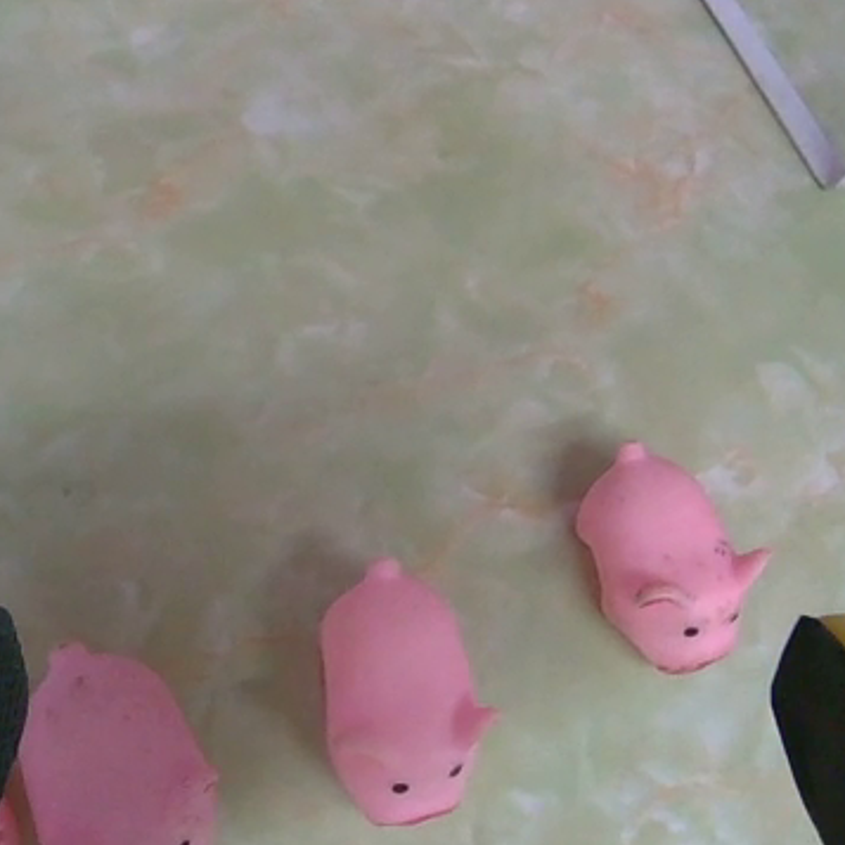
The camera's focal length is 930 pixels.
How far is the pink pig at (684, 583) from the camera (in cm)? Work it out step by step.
Physical span ≈ 4.4 cm
Edge pixels: (590, 489), (738, 636)
Span in the image = √((738 - 590)² + (636 - 489)²) = 209 px
Depth = focal length · physical span / span in the image = 930 · 4.4 / 209 = 19.6 cm
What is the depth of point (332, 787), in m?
0.190
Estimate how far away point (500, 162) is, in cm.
27.8
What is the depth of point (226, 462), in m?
0.220
